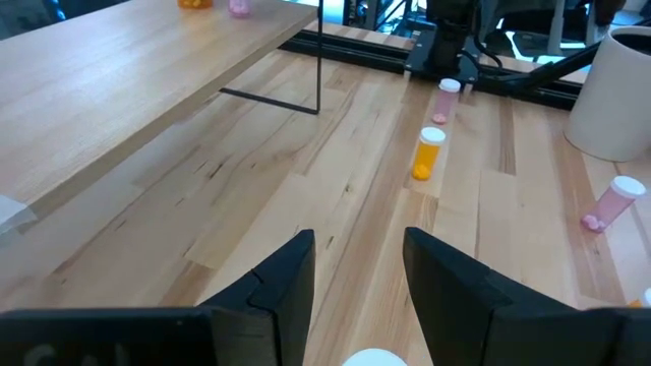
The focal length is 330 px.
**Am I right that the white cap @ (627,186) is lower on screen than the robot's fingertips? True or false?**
false

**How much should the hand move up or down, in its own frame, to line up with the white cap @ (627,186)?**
5.5 centimeters down

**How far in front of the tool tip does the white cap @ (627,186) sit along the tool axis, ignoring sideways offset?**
20.8 centimeters

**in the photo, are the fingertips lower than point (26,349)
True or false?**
false

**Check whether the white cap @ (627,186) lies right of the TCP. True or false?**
true

